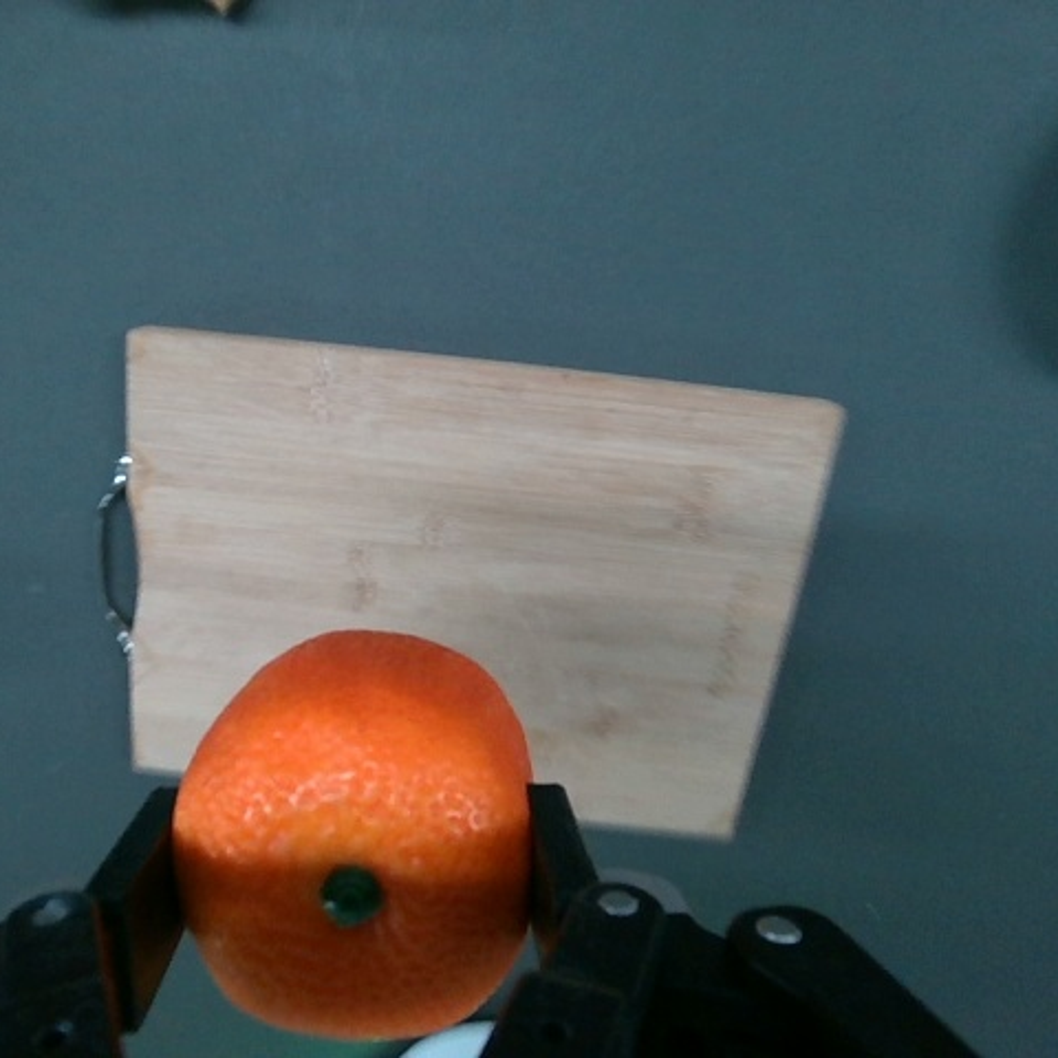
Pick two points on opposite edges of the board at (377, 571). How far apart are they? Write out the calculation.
Physical span: about 32.8 cm
Opposite edges: (137, 543), (790, 621)
Span in the image = sqrt((790 - 137)^2 + (621 - 543)^2) = 658 px
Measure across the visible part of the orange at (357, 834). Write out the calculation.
Physical span: about 5.8 cm
Opposite edges: (175, 834), (527, 834)
Span in the image = 527 - 175 = 352 px
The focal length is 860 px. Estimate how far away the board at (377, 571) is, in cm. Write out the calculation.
Distance = focal length * physical span / span in the image = 860 * 32.8 / 658 = 42.9 cm
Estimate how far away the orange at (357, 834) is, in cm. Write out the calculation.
Distance = focal length * physical span / span in the image = 860 * 5.8 / 352 = 14.2 cm
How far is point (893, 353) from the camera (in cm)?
38.9
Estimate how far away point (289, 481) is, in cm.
41.5
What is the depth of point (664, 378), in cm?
39.8
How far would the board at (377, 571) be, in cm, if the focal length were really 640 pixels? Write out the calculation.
Distance = focal length * physical span / span in the image = 640 * 32.8 / 658 = 31.9 cm
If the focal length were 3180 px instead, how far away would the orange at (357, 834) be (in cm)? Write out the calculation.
Distance = focal length * physical span / span in the image = 3180 * 5.8 / 352 = 52.4 cm
